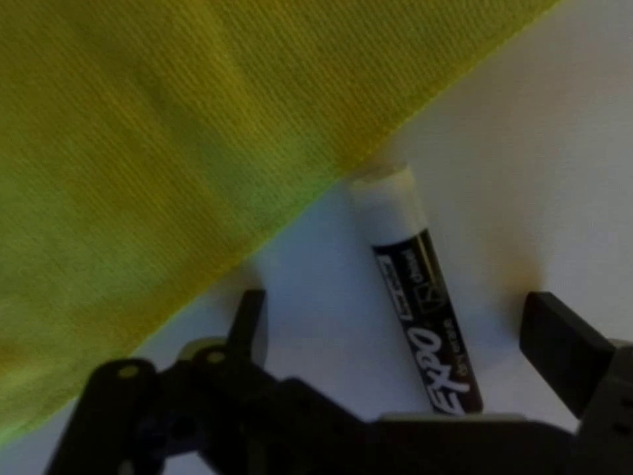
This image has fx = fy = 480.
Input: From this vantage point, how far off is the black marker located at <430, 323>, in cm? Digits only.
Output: 14.1
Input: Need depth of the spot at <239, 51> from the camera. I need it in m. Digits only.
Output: 0.130
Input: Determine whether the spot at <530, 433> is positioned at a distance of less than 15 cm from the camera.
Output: yes
